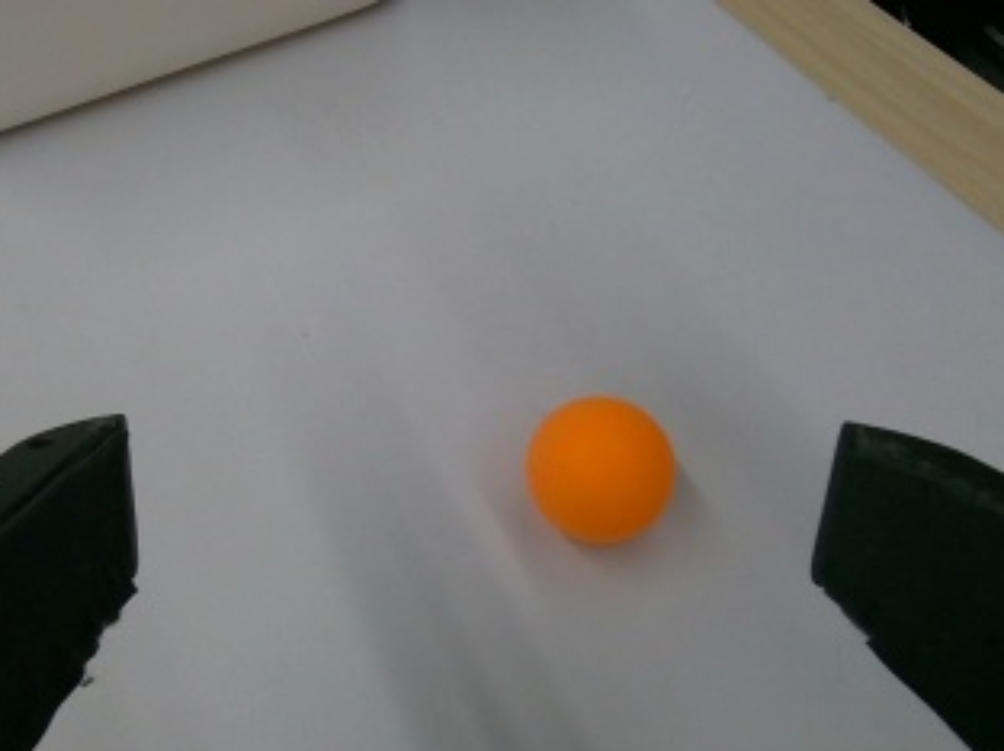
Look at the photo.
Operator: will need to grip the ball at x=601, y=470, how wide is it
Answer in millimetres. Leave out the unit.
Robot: 40
